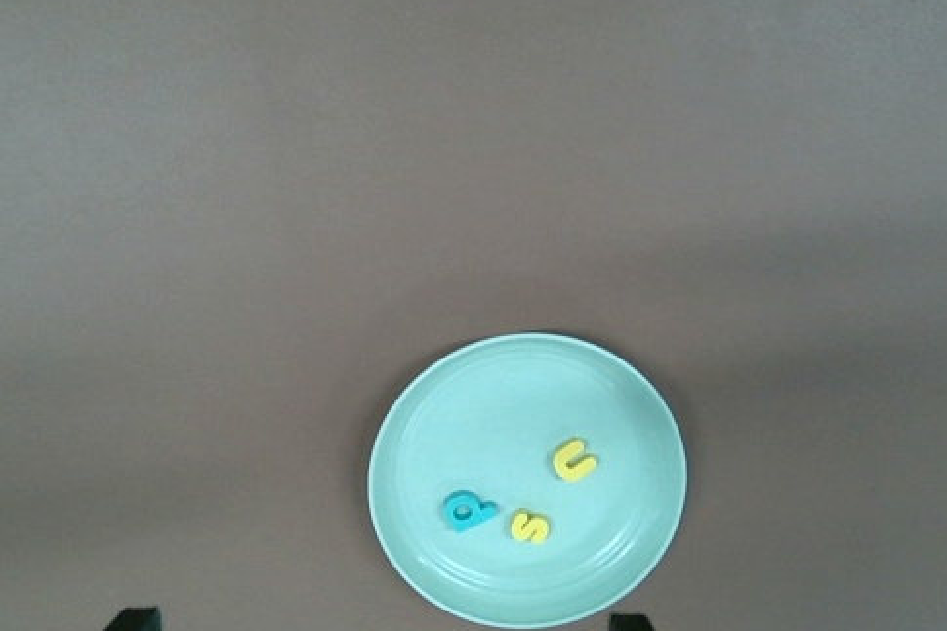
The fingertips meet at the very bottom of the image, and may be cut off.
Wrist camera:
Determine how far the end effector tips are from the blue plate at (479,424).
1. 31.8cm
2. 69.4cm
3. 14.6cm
1
